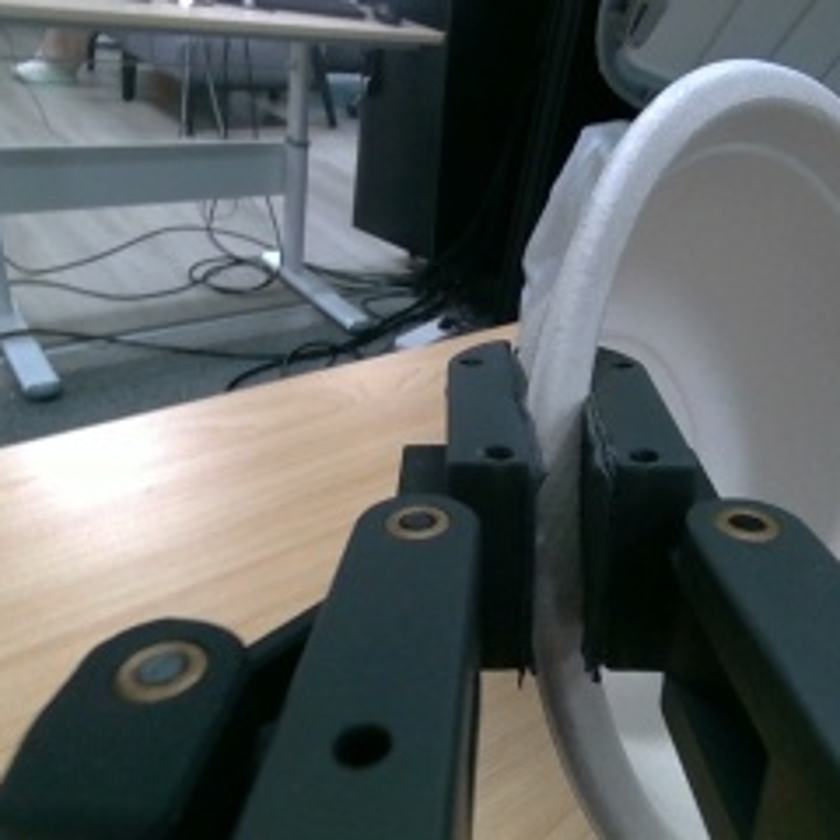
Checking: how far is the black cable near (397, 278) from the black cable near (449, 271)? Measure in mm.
around 252mm
